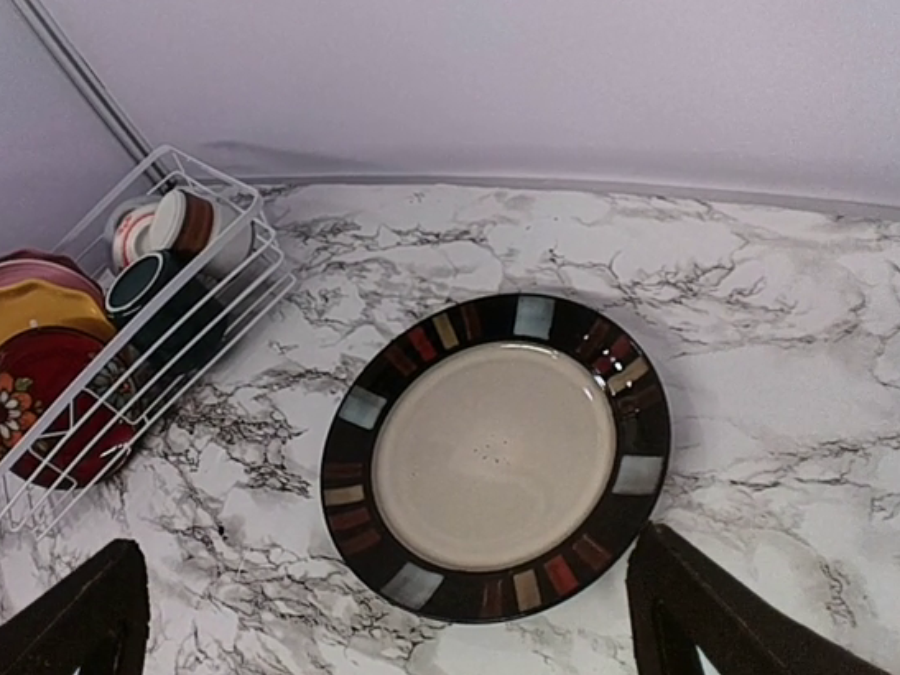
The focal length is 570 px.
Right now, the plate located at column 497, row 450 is twenty-six centimetres from the gripper tips.
